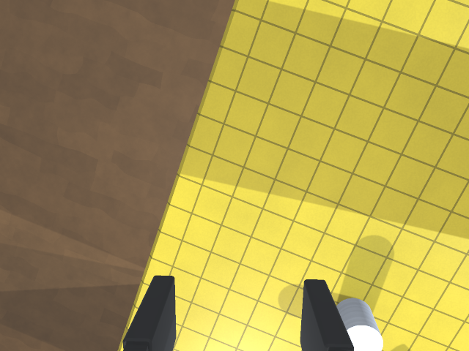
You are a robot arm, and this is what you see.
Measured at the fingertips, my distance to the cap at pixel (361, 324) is 7.9cm.
